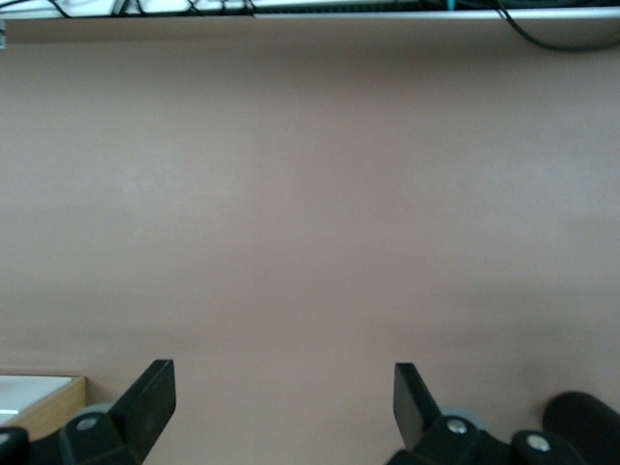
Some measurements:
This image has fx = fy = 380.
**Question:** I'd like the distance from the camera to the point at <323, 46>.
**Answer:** about 54.6 cm

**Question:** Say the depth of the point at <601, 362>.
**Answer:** about 54.7 cm

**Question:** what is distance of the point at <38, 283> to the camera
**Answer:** about 58.3 cm

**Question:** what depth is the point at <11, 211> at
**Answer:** about 58.0 cm

